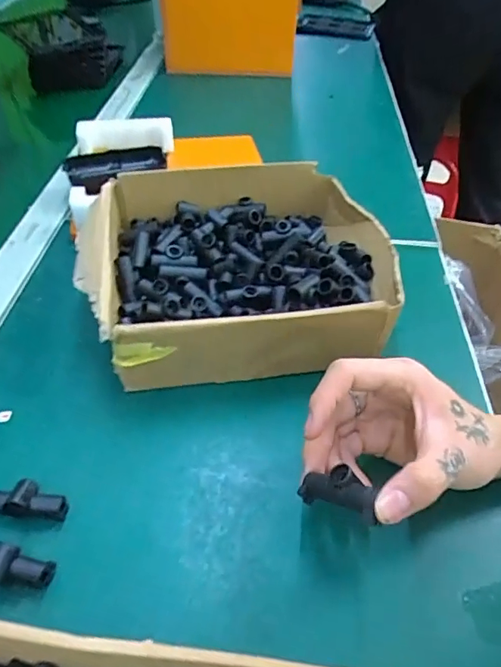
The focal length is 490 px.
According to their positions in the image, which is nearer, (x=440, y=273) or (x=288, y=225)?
(x=288, y=225)

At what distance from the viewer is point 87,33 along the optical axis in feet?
2.65

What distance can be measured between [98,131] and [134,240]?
236 mm

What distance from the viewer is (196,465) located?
0.33 metres

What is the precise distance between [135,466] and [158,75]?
29.29 inches

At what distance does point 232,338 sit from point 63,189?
326 mm

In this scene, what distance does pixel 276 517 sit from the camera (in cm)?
30.9

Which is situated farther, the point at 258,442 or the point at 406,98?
the point at 406,98

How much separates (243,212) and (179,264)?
88mm

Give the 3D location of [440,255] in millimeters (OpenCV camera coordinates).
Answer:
(198, -82, 512)

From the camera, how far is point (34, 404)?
367mm

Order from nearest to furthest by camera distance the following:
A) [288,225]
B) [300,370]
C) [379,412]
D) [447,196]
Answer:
1. [379,412]
2. [300,370]
3. [288,225]
4. [447,196]

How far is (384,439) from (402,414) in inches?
0.80

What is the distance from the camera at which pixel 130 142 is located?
619 mm

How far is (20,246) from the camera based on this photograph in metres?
0.48

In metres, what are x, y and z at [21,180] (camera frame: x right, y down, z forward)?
(-0.586, -0.392, 1.253)

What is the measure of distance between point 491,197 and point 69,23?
96.1 centimetres

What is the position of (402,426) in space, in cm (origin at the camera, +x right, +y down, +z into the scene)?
(9.8, 5.9, 31.4)

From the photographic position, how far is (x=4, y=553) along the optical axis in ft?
0.88

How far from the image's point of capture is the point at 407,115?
113.2 centimetres

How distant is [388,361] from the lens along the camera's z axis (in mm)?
289

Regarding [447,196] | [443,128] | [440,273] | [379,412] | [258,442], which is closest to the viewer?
[379,412]
